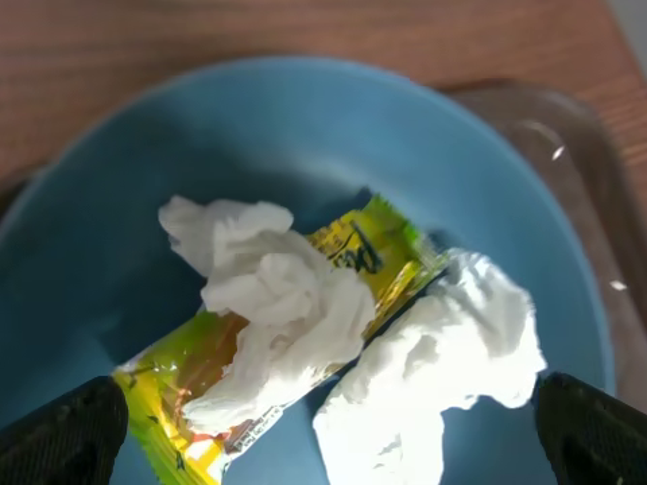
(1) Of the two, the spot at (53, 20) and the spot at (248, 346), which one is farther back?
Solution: The spot at (53, 20).
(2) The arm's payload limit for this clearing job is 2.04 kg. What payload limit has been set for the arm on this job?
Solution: The payload limit is set at 2.04 kg.
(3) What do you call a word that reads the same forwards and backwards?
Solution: A palindrome
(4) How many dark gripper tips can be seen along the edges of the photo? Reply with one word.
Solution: Two
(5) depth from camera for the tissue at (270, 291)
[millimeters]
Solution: 140 mm.
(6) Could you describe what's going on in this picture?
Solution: A round blue dish holds a shiny, colourful wrapper and some crumpled white tissue. It sits on a brown tray on a wood-look surface, and dark gripper tips show at the lower left and right edges.
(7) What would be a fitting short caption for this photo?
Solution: Leftover litter in a dish
